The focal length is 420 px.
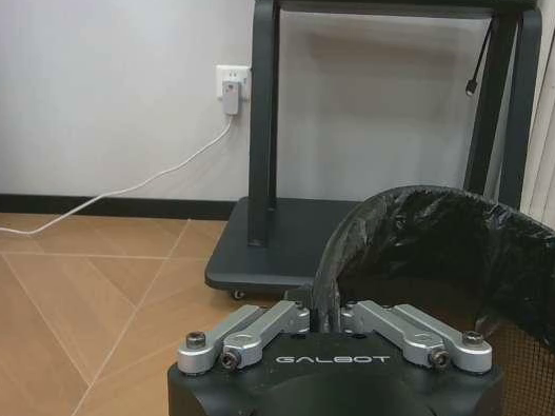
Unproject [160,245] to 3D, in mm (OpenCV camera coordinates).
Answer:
(-297, 97, 1075)

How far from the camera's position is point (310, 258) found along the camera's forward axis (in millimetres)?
854

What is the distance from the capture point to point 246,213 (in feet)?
3.466

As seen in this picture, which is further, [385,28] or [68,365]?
[385,28]

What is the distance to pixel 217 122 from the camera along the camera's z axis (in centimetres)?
112.6

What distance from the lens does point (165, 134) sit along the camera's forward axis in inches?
45.06

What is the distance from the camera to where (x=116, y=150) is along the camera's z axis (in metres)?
1.169

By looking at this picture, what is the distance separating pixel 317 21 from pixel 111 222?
781mm

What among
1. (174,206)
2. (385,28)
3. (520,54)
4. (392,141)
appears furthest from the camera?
(174,206)

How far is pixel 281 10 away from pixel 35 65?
0.662 m

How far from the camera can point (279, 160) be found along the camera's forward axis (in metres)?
1.158

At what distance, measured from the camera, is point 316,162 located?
1.157m

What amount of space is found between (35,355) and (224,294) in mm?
345

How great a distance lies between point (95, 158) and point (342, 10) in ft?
2.535

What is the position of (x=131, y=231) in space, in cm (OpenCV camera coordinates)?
(-39.7, 6.3, 114.9)

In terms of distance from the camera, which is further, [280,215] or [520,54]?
[280,215]

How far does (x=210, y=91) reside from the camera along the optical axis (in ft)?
3.592
